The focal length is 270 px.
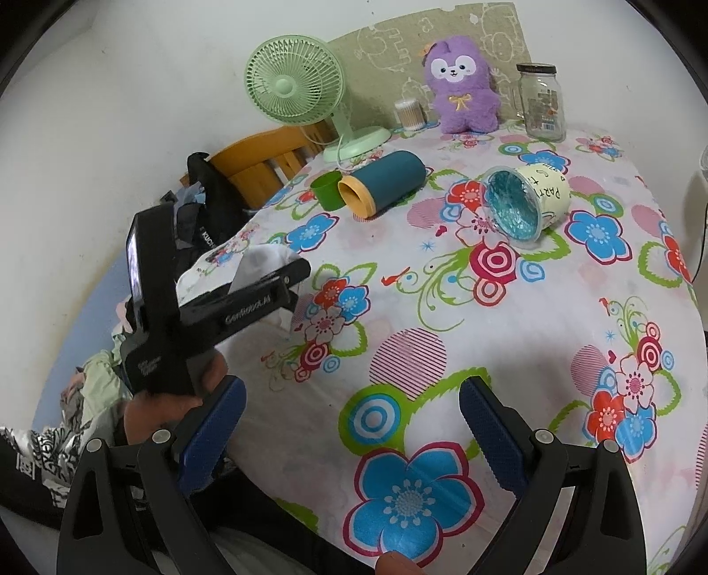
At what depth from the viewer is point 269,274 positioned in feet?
0.722

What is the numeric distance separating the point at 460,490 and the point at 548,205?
0.228 meters

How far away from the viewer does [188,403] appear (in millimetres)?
146

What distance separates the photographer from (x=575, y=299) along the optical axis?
16.5 cm

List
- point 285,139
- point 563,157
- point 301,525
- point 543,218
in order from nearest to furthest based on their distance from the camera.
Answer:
point 301,525 → point 543,218 → point 563,157 → point 285,139

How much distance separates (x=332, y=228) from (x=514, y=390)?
299 mm

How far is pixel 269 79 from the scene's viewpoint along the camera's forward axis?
38.5 centimetres

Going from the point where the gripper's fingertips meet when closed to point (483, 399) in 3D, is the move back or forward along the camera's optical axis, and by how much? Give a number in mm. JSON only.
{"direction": "back", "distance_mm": 39}

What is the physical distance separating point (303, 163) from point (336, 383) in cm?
80.1

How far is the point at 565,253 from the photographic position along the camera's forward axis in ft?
0.630

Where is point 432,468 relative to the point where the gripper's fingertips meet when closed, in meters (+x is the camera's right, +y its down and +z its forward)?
(0.050, 0.068, 0.015)

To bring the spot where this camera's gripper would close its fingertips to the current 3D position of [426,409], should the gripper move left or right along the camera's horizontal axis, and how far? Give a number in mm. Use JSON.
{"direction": "right", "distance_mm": 50}

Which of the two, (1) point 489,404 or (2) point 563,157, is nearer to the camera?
(1) point 489,404

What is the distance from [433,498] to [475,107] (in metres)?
0.570

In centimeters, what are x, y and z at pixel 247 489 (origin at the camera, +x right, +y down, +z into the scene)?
(-8.7, 15.6, 17.7)

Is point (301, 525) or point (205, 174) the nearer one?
point (301, 525)

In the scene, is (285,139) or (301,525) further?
(285,139)

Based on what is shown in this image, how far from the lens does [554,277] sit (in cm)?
18.6

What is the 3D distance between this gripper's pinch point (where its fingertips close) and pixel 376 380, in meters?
0.078

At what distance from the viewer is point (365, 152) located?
1.747 feet

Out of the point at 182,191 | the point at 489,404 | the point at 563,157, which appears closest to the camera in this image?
the point at 489,404

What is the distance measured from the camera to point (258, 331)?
0.966 feet

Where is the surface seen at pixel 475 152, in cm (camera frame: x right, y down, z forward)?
(20.3, -24.6, 36.4)

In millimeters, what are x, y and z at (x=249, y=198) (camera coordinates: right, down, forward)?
(-436, -448, 1050)

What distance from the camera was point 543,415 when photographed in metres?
0.132

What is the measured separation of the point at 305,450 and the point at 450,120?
57.1cm

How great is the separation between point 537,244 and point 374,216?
20.7 cm
